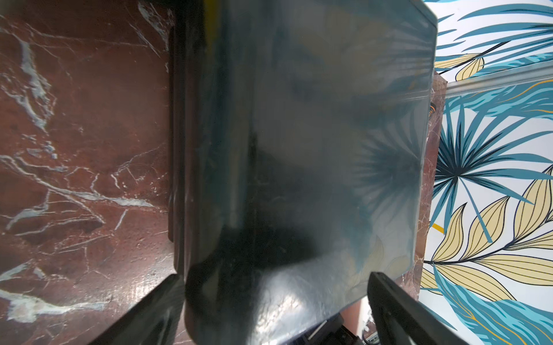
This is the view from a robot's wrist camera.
**Can you tell how far the spot at pixel (460,179) is from the camera?**
About 64.0 cm.

**closer one? the black cabinet at (299,149) / the spot at pixel (90,150)**
The black cabinet at (299,149) is nearer the lens.

**How much distance separates the camera from the spot at pixel (387,281)?**
Around 8.4 cm.

**Estimate the distance between the camera and the spot at pixel (67,216).**
18.2 cm from the camera.

**closer to camera: the spot at pixel (329,244) or the spot at pixel (131,289)?**
Going with the spot at pixel (329,244).

**How far is the spot at pixel (131,289) away from the spot at pixel (118,131)?**
That's roughly 16.2 cm.

**Taking depth into account, what's the distance between the black cabinet at (299,149) and the spot at pixel (90,150)?**
Roughly 20.8 cm.

